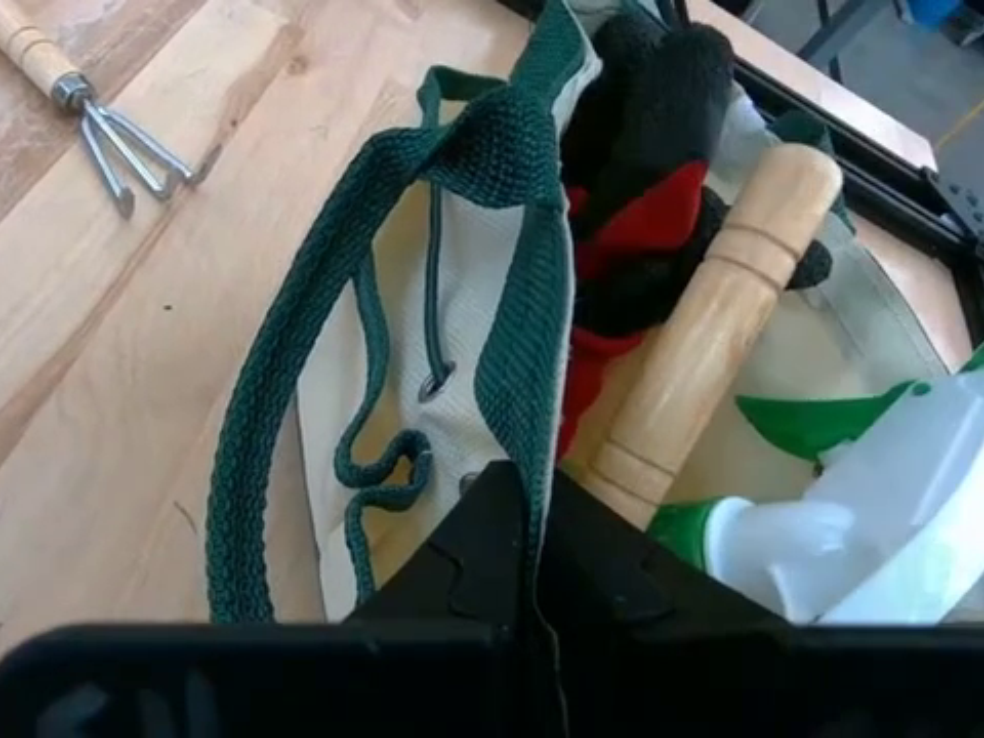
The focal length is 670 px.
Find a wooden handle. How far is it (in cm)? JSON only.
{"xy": [700, 349], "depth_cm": 13.1}
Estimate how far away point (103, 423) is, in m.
0.214
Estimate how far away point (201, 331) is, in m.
0.243
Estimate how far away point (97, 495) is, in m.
0.203
